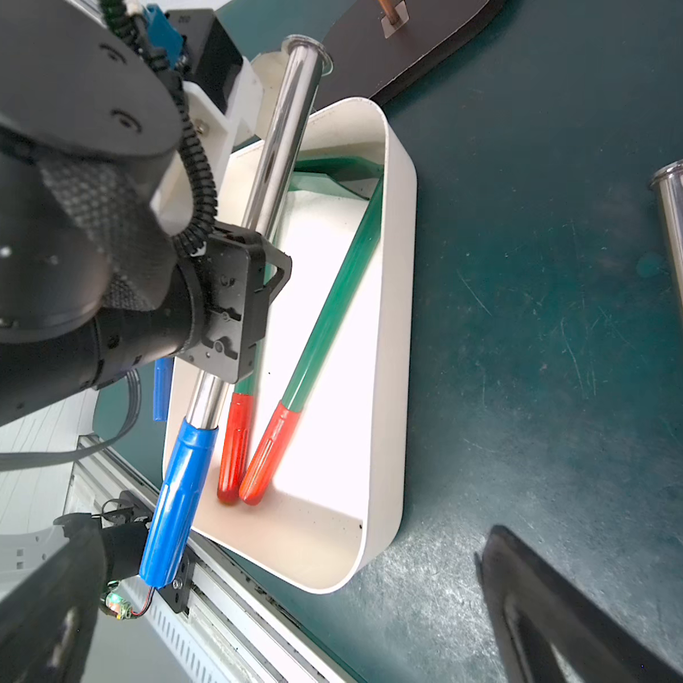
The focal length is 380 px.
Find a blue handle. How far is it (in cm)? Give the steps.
Position in the image: (179, 499)
Edge pixels: (153, 587), (199, 429)
Size in pixels = √((199 − 153)² + (587 − 429)²) = 165 px
Real size ≈ 9.9 cm
Distance from the camera = focal length × real size / size in pixels = 380 × 9.9 / 165 = 22.8 cm
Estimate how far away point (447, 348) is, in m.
0.311
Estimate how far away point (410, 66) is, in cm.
35.9
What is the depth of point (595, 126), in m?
0.269
